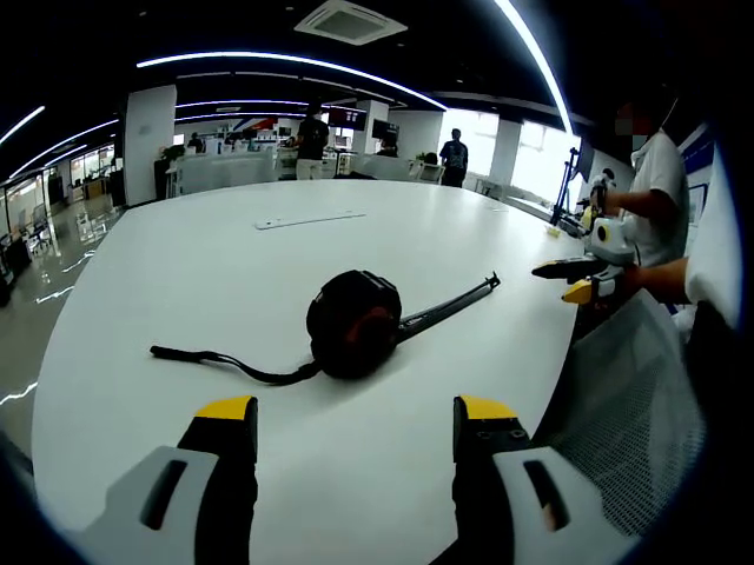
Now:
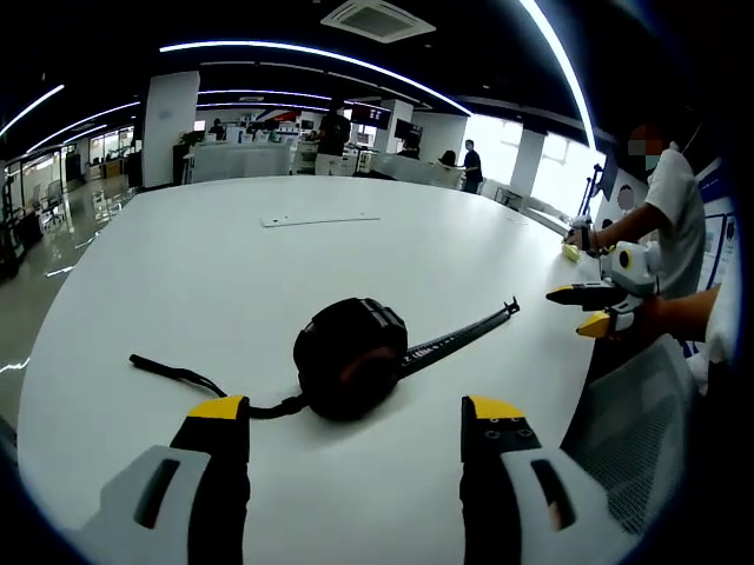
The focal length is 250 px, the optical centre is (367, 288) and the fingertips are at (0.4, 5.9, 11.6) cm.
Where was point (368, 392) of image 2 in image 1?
[370, 352]
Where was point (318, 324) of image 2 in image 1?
[326, 293]
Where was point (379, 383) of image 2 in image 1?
[380, 342]
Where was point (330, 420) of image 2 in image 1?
[340, 379]
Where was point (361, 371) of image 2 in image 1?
[363, 330]
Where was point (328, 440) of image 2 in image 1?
[340, 397]
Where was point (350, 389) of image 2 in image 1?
[355, 348]
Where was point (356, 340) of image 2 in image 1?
[358, 303]
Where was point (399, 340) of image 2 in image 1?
[395, 303]
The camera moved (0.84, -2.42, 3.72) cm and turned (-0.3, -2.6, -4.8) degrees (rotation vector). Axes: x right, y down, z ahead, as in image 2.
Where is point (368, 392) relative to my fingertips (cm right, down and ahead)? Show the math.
In image 1: (370, 352)
Lens distortion: too large to triangulate
Depth: about 19.2 cm
Right of the camera: about 0.1 cm
Down from the camera: about 8.5 cm
From the fingertips = (right, down, depth) - fingertips = (0.1, 8.5, 19.2) - (0.4, 5.9, 11.6) = (-0.3, 2.6, 7.6) cm
Would closing now pinch that exact spot? no
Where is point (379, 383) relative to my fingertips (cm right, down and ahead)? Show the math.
In image 1: (380, 342)
Lens distortion: small
Corrected for the turn = (380, 342) rotated by (0.3, 2.6, 4.8) degrees = (387, 342)
Disparity in y = 342 - 383 = -41 px
Pixels from centre = 342 - 288 = 54 px
Depth = (focal length * move down - pixels from centre * move ahead) / disparity = (250 * (-2.42) - 54 * 3.72) / (-41) = (-605 - 200.88) / (-41) = -805.88 / (-41) = 19.7 cm
Right of the camera: about 1.0 cm
Down from the camera: about 7.8 cm
From the fingertips = (right, down, depth) - fingertips = (1.0, 7.8, 19.7) - (0.4, 5.9, 11.6) = (0.6, 1.9, 8.1) cm
Would closing now pinch that exact spot? no
